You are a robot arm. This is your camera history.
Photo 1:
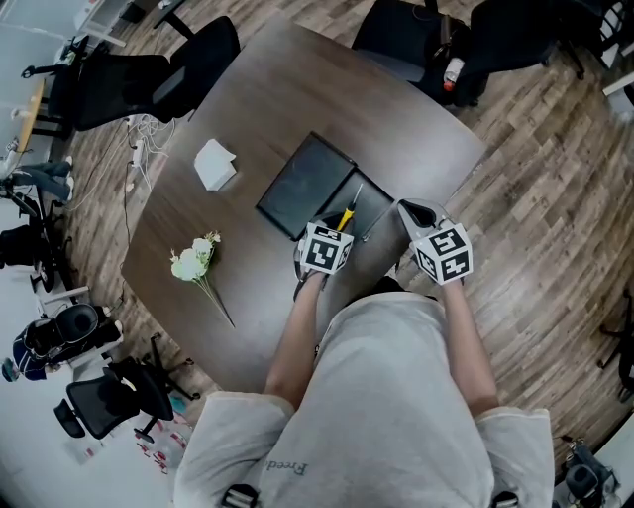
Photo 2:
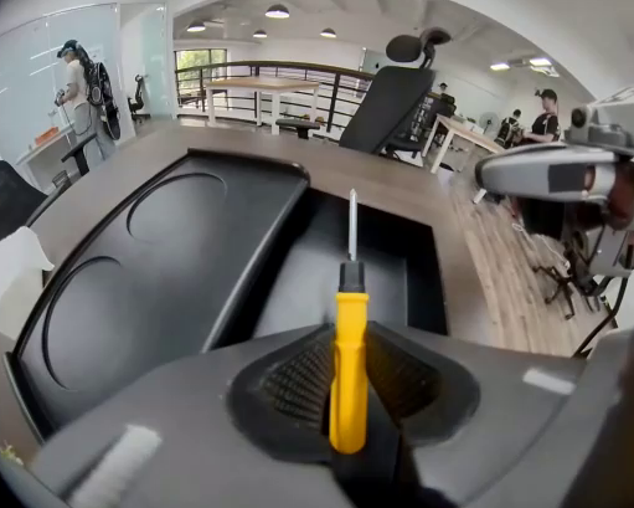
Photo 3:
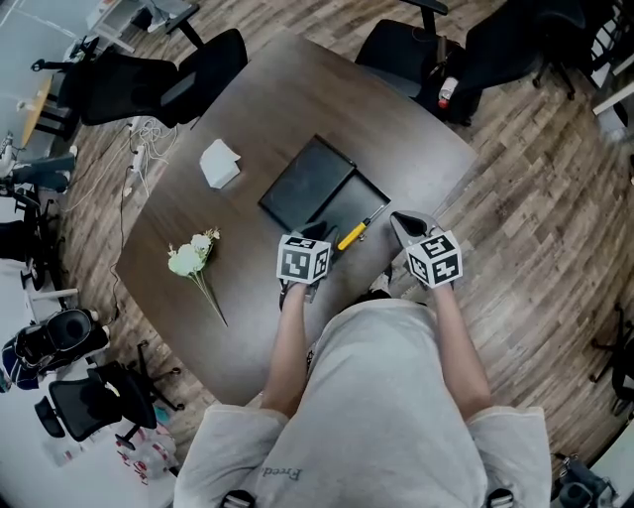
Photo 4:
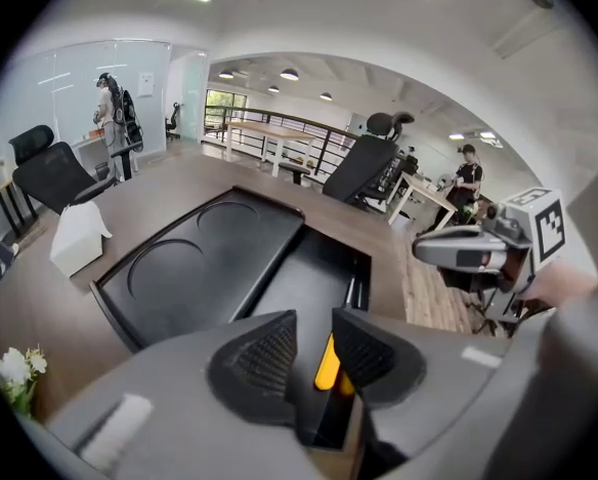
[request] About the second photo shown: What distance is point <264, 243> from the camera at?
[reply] That's 111 millimeters.
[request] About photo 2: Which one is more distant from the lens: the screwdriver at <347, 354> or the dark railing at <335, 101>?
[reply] It would be the dark railing.
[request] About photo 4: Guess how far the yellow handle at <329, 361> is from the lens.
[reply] The camera is 144 millimeters from the yellow handle at <329, 361>.
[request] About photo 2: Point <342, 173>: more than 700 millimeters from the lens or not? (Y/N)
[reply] N
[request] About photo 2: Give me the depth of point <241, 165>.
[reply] 158 millimeters, roughly.
